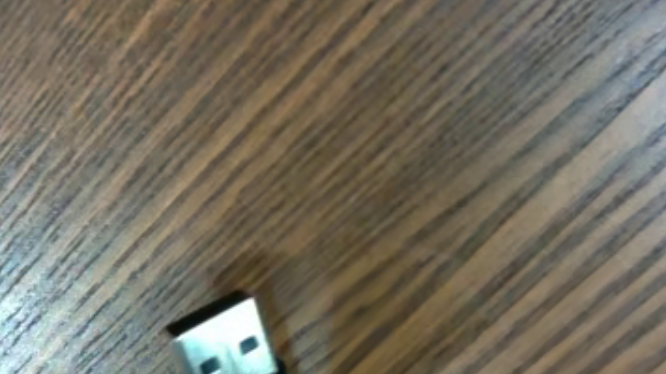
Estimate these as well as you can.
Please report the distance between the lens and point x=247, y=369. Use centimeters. Depth: 8.1 cm.
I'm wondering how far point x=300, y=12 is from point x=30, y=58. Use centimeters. Close to 3.4 cm.
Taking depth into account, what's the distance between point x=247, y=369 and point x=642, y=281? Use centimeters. I get 5.5 cm.
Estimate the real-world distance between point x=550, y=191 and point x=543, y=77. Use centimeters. Around 1.5 cm, point to point.
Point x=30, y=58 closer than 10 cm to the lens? Yes.
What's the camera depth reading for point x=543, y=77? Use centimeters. Point x=543, y=77 sits about 7.8 cm away.
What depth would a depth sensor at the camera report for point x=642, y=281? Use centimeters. I'd estimate 8.7 cm.
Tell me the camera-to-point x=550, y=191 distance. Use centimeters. Point x=550, y=191 sits about 8.3 cm away.
